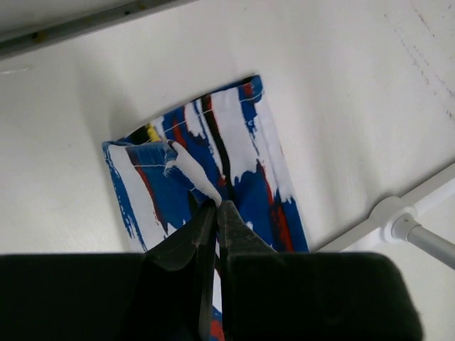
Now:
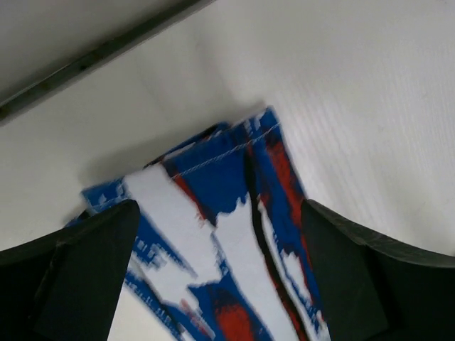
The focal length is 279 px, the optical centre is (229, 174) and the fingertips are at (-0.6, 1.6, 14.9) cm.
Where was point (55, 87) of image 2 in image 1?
[98, 24]
